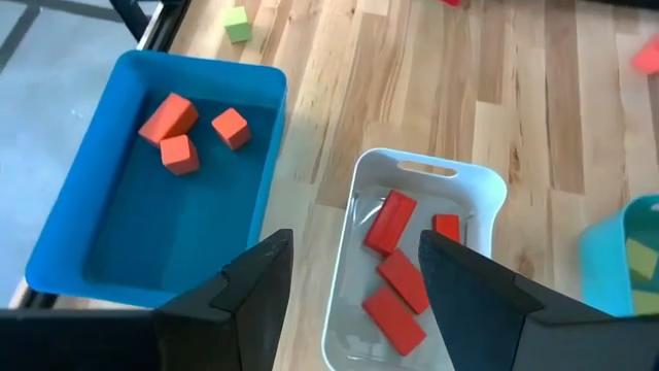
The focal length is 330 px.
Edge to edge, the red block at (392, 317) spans 30 millimeters.
